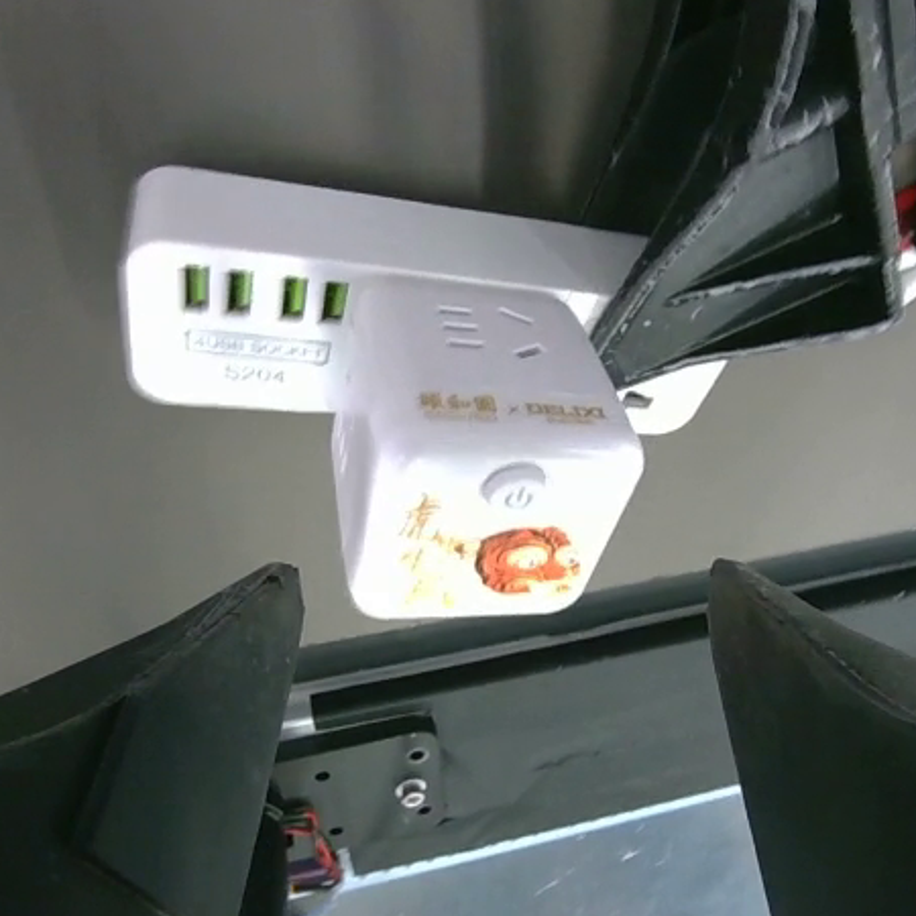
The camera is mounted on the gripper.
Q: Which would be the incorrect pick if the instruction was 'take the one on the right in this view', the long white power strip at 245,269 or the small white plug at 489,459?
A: the long white power strip
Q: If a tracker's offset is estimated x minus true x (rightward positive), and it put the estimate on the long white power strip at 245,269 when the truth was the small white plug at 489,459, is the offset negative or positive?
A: negative
